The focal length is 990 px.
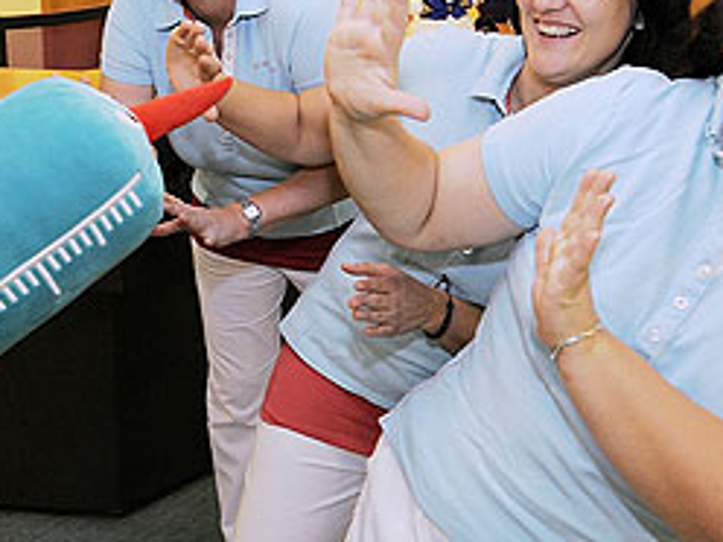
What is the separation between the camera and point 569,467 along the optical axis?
1103mm

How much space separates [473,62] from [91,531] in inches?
62.6

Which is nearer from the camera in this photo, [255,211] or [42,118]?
[42,118]

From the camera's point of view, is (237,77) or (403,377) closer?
(403,377)

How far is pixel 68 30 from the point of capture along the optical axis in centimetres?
337

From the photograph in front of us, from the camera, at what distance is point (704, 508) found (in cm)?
95

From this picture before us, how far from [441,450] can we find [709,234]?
38cm

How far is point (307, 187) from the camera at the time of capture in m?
1.78

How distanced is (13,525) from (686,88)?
196 cm

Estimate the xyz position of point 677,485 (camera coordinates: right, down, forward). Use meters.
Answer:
(0.28, 0.20, 0.94)

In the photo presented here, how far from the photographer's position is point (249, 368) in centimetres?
198

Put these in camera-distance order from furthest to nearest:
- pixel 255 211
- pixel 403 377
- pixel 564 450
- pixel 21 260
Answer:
1. pixel 255 211
2. pixel 403 377
3. pixel 564 450
4. pixel 21 260

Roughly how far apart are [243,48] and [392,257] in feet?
1.92

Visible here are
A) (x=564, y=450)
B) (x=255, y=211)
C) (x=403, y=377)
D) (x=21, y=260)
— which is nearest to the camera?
(x=21, y=260)

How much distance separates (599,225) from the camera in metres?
0.96

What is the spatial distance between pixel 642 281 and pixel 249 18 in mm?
986

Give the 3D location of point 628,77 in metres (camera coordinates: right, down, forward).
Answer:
(0.29, -0.22, 1.19)

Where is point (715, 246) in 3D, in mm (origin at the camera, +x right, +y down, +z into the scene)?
(352, -23, 1081)

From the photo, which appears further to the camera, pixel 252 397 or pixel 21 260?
pixel 252 397

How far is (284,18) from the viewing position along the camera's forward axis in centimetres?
178

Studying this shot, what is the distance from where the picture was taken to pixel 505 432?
1154 mm

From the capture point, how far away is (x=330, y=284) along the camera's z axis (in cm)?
152

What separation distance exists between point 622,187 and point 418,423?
382 mm
